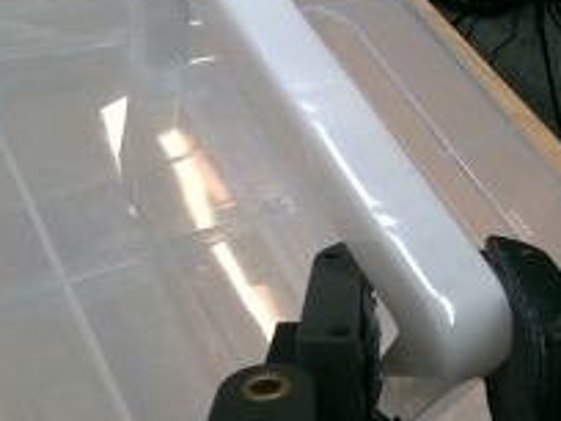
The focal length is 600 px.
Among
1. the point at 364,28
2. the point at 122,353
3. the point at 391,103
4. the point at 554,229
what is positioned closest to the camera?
the point at 122,353

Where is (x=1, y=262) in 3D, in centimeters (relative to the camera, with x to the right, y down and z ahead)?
(-13.4, 2.6, 31.5)

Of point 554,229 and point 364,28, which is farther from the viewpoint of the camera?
point 364,28

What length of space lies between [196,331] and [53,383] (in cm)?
6.6

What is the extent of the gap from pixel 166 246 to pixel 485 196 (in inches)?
8.17

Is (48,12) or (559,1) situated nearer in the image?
(48,12)

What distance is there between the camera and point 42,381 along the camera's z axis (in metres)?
0.285

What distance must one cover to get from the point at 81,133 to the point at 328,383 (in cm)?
31.9

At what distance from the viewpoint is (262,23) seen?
0.372ft

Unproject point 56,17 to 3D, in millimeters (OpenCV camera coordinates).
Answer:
(-139, -121, 412)

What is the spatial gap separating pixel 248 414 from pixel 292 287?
0.261 metres

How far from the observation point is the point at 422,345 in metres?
0.085

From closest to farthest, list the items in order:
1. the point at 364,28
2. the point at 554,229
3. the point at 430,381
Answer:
the point at 430,381 < the point at 554,229 < the point at 364,28

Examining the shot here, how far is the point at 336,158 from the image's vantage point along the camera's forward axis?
0.094m

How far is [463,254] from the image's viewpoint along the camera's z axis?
0.087m

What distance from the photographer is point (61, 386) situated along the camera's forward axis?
285 millimetres

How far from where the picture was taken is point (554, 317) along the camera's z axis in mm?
73

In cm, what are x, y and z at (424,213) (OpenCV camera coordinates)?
(2.2, 0.0, 9.1)

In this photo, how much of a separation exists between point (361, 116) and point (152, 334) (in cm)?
22.7

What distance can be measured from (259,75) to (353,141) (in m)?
0.022

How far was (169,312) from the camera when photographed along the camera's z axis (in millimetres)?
309

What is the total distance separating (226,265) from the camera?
0.328 m

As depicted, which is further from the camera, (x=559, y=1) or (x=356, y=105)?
(x=559, y=1)
